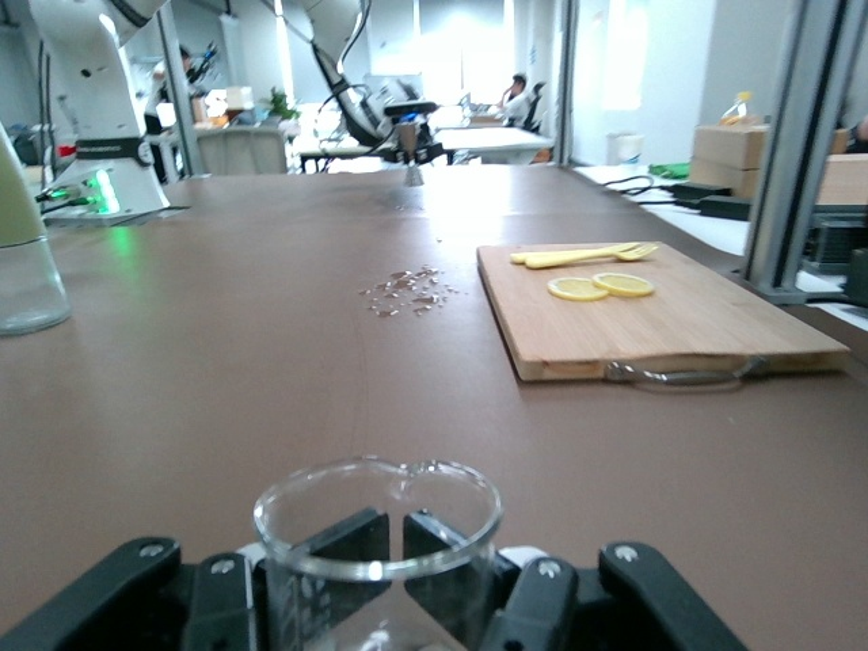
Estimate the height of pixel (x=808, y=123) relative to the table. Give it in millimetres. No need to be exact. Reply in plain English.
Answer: Pixel (x=808, y=123) is 163 mm above the table.
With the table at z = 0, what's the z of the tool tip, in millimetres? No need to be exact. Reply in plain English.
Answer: The fingertips are 67 mm off the table.
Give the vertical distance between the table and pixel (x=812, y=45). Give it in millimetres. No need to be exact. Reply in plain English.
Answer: Measured up from the table, pixel (x=812, y=45) is at 224 mm.
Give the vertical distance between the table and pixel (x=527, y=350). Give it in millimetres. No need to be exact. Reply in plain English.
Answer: Measured up from the table, pixel (x=527, y=350) is at 19 mm.
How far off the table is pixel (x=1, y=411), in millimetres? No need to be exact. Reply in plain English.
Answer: Relative to the table, the height of pixel (x=1, y=411) is 0 mm.
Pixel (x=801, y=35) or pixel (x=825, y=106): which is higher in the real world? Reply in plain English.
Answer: Of pixel (x=801, y=35) and pixel (x=825, y=106), pixel (x=801, y=35) is higher.
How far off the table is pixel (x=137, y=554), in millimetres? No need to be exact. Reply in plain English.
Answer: Measured up from the table, pixel (x=137, y=554) is at 108 mm.
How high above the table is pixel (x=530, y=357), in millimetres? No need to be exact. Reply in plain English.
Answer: Pixel (x=530, y=357) is 18 mm above the table.
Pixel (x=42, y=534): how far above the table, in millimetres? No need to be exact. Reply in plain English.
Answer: Pixel (x=42, y=534) is 0 mm above the table.
